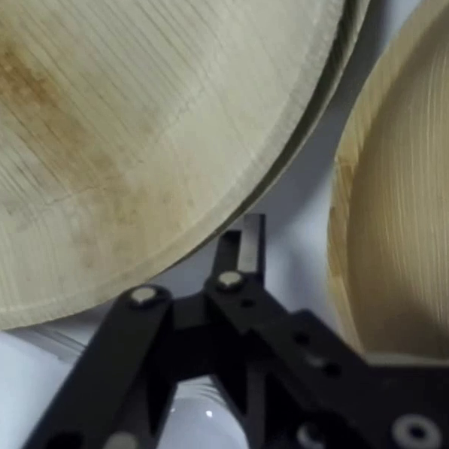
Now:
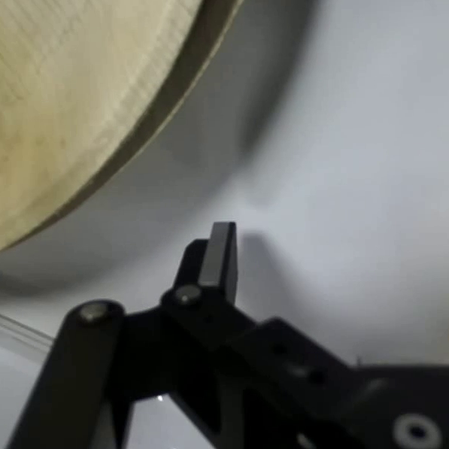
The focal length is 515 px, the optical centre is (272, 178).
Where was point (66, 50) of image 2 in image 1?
[183, 125]
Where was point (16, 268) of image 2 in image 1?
hidden
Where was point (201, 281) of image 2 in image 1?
on the gripper
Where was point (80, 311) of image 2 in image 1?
on the gripper
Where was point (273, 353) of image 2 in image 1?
on the gripper
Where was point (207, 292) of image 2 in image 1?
on the gripper
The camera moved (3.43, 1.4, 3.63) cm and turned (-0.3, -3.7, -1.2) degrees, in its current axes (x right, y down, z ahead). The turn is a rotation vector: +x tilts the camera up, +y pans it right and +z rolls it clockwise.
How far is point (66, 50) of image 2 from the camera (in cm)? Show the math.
Same point in image 1: (183, 125)
Lens distortion: small
With the camera's turn undone = (183, 125) rotated by (0.3, 3.7, 1.2) degrees = (218, 121)
Parallax in x = 218 − 66 = 152 px
Pixels from centre = 218 − 272 = -54 px
Depth = (focal length × move right − pixels from centre × move ahead) / parallax = (515 × 3.43 − (-54) × 3.63) / 152 = (1766.45 − (-196.02)) / 152 = 1962.47 / 152 = 12.9 cm
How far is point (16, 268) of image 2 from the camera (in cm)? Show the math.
Same point in image 1: hidden, so can't triangulate
Estimated depth ≈ 18.0 cm
